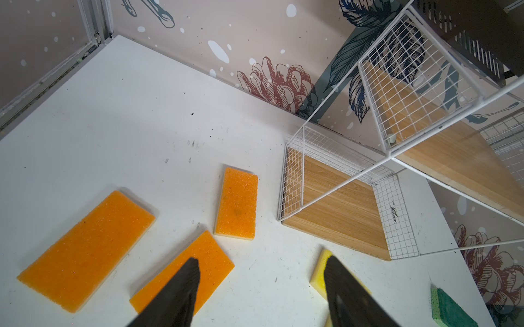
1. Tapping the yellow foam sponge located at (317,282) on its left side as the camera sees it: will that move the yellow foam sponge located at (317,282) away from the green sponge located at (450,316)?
no
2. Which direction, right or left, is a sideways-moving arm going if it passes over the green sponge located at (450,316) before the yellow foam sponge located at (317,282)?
left
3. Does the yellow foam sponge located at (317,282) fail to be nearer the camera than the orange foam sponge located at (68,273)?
yes
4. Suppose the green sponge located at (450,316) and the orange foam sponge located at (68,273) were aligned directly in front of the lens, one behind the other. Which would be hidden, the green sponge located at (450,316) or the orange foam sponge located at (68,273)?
the green sponge
